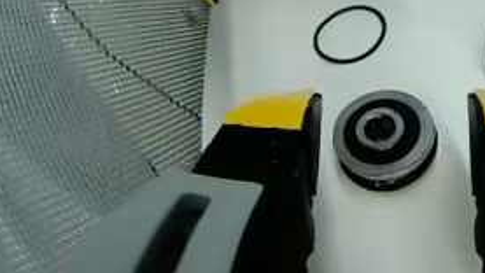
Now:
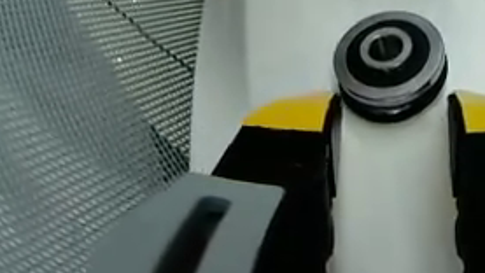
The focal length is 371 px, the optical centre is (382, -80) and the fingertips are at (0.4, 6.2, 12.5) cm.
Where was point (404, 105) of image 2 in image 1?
[399, 178]
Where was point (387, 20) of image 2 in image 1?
[378, 98]
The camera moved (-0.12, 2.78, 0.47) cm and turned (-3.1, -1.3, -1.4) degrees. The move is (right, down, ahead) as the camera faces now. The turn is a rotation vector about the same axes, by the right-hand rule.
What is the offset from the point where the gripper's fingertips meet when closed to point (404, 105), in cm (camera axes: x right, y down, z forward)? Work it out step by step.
In image 1: (399, 178)
Lens distortion: too large to triangulate
Depth by eye ≈ 11.6 cm
Right of the camera ≈ 0.7 cm
Down from the camera ≈ 6.4 cm
Offset = (right, down, depth) − fingertips = (0.7, 6.4, 11.6) − (0.4, 6.2, 12.5) = (0.3, 0.2, -0.9) cm
Between the fingers? yes
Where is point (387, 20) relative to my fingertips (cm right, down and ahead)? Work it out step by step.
In image 1: (378, 98)
Lens distortion: too large to triangulate
Depth by eye ≈ 14.2 cm
Right of the camera = (x − centre x) × depth ÷ focal length = (387 − 382) × 14.2 ÷ 371 = 0.2 cm
Down from the camera = (y − centre y) × depth ÷ focal length = (20 − (-80)) × 14.2 ÷ 371 = 3.8 cm
Offset = (right, down, depth) − fingertips = (0.2, 3.8, 14.2) − (0.4, 6.2, 12.5) = (-0.2, -2.4, 1.7) cm
Between the fingers? no
